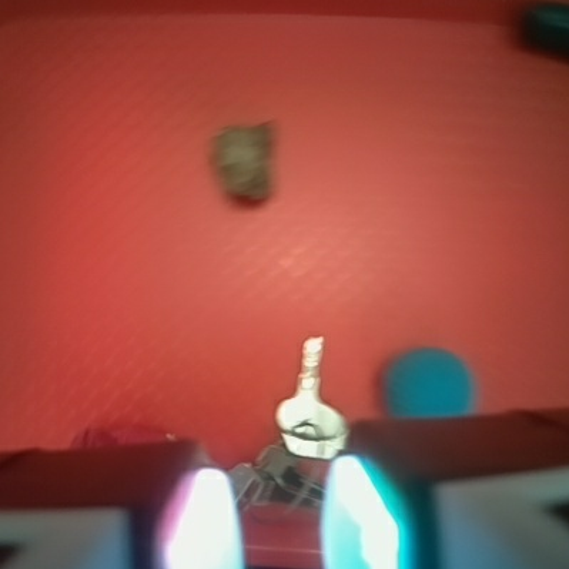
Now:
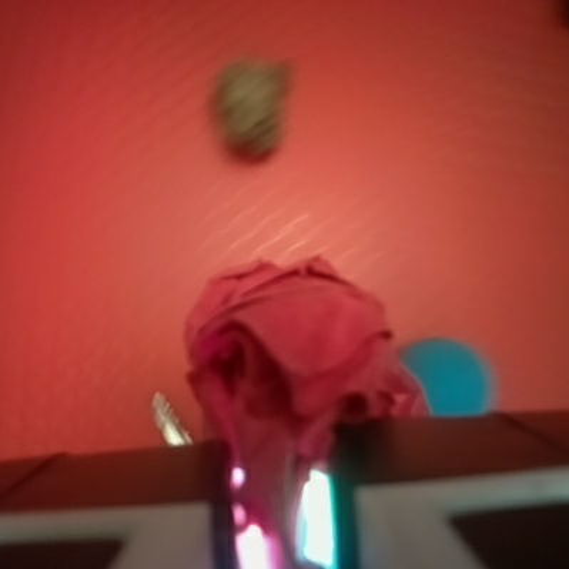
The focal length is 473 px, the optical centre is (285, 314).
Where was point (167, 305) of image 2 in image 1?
[190, 335]
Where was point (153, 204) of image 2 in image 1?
[171, 249]
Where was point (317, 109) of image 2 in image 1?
[306, 153]
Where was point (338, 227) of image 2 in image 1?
[332, 256]
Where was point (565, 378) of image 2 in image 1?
[548, 375]
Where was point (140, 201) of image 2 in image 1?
[160, 248]
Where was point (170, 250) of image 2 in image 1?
[189, 287]
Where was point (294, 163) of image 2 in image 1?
[289, 203]
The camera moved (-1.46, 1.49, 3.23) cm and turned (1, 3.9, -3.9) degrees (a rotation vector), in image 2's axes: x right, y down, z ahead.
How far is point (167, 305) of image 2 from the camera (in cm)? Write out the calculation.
Match in image 1: (190, 335)
Lens distortion: small
Without the rotation = (190, 335) rotated by (-1, -3.9, 3.9) degrees = (154, 336)
Parallax in y = 336 - 305 = 31 px
Pixels from centre = 336 - 314 = 22 px
Depth = (focal length * move down - pixels from centre * move ahead) / parallax = (473 * 1.49 - 22 * 3.23) / 31 = (704.77 - 71.06) / 31 = 633.71 / 31 = 20.4 cm
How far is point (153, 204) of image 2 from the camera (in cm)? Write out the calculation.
Match in image 1: (171, 249)
Lens distortion: small
Without the rotation = (171, 249) rotated by (-1, -3.9, 3.9) degrees = (141, 247)
Parallax in y = 247 - 204 = 43 px
Pixels from centre = 247 - 314 = -67 px
Depth = (focal length * move down - pixels from centre * move ahead) / parallax = (473 * 1.49 - (-67) * 3.23) / 43 = (704.77 - (-216.41)) / 43 = 921.18 / 43 = 21.4 cm
